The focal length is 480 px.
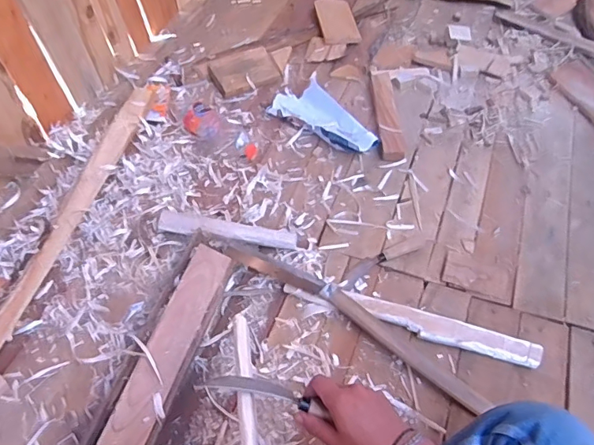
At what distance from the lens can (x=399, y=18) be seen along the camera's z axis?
4.563 feet

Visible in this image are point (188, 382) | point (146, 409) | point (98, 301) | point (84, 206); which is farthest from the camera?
point (84, 206)

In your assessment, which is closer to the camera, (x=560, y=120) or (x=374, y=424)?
(x=374, y=424)

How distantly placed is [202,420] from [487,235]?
63.5cm

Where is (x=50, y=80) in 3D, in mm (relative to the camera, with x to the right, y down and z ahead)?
(-473, -266, 992)

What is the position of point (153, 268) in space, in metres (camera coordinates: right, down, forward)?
(-0.251, 0.086, 0.856)

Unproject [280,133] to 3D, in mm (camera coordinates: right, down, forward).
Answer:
(-34, -191, 1094)

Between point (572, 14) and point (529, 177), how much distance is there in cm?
65.0

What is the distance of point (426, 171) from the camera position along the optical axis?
103.6cm

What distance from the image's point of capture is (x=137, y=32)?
1.194 metres

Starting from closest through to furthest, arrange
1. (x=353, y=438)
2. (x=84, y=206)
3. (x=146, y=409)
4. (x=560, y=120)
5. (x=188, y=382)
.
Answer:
1. (x=353, y=438)
2. (x=146, y=409)
3. (x=188, y=382)
4. (x=84, y=206)
5. (x=560, y=120)

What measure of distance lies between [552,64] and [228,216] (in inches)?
36.56

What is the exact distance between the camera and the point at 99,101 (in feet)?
3.582

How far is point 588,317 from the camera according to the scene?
2.643ft

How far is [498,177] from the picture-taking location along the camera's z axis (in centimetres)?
104.0

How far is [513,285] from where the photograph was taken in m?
0.855

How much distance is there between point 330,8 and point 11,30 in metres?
0.778

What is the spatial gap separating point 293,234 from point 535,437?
1.796 ft

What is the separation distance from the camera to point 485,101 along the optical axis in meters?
1.177

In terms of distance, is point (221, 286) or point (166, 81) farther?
point (166, 81)

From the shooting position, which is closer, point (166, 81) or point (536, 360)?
point (536, 360)

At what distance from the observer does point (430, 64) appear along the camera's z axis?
125.0 centimetres

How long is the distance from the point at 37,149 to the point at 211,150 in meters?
0.324
